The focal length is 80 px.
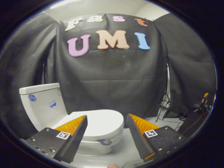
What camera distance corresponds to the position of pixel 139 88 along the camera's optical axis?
31.45 inches

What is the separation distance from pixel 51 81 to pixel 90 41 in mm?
706

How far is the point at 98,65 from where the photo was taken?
792 millimetres

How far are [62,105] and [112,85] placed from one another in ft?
1.798

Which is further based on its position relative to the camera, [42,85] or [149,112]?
[149,112]

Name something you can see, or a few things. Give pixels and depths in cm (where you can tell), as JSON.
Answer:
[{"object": "toilet", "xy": [96, 145]}, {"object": "lid", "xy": [100, 122]}, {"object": "tank", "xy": [43, 105], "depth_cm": 31.4}]

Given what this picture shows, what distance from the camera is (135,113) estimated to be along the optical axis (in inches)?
32.64

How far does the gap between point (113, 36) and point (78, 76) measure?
68.9 centimetres

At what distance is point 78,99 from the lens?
0.822 metres

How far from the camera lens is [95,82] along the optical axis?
803 millimetres

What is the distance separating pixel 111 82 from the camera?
80.8cm

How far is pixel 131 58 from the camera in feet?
2.585

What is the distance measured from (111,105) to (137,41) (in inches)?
36.91

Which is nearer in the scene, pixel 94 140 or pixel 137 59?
pixel 94 140

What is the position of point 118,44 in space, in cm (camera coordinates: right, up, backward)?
(8.4, 51.7, -75.7)

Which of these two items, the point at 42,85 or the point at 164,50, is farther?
the point at 164,50

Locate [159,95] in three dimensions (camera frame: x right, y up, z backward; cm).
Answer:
(61.9, -17.1, -85.3)

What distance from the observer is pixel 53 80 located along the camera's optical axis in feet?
2.386
